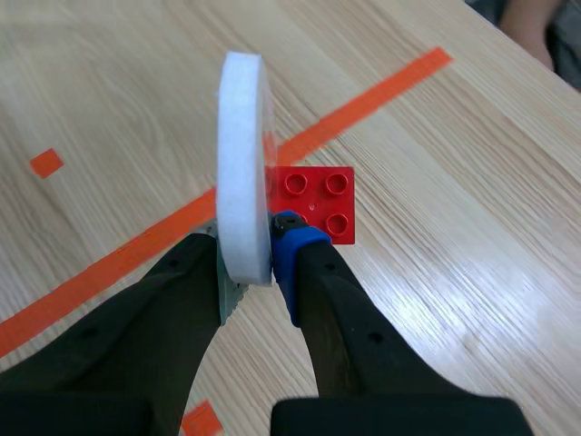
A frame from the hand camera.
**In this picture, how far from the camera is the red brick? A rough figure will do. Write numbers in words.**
Fifteen centimetres.

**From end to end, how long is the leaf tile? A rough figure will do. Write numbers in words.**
Six centimetres.

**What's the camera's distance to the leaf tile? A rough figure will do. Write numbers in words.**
Nine centimetres.

